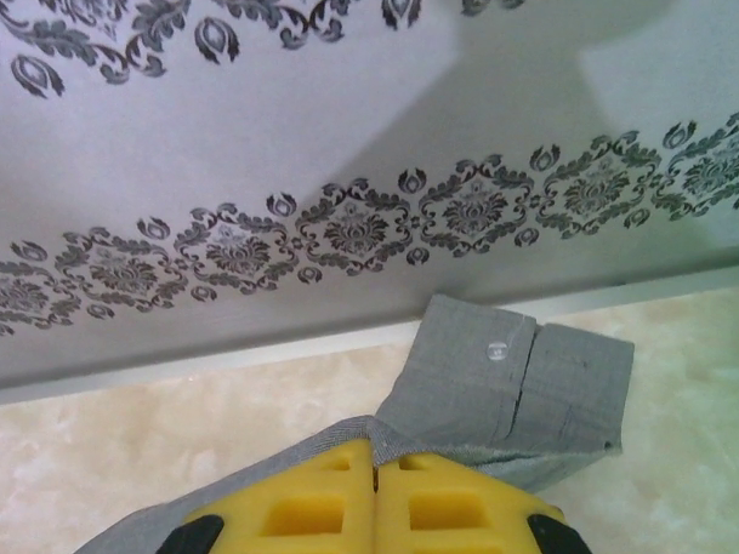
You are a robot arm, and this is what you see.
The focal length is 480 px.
Of the spot at pixel x=4, y=109 and the spot at pixel x=202, y=481, the one in front from the camera's view is the spot at pixel x=4, y=109.
Taking depth into account, the spot at pixel x=146, y=215 and the spot at pixel x=108, y=45 are 7.8 cm apart.
Measured from the camera, the farther of the spot at pixel x=21, y=263 and the spot at pixel x=66, y=353 is the spot at pixel x=66, y=353.
The spot at pixel x=108, y=45 lies at roughly 14.7 cm from the camera.
